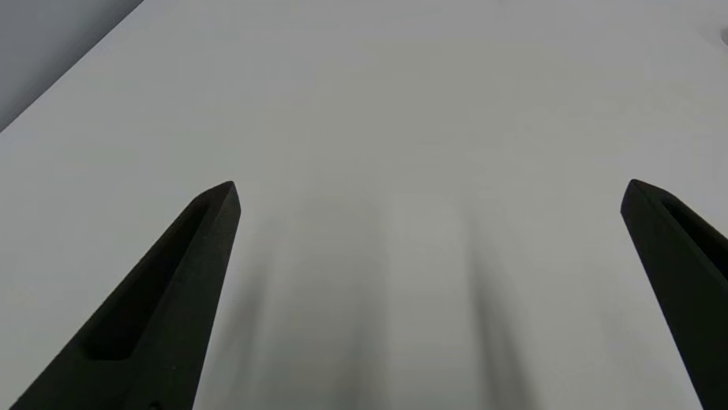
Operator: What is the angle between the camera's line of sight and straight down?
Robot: about 49 deg
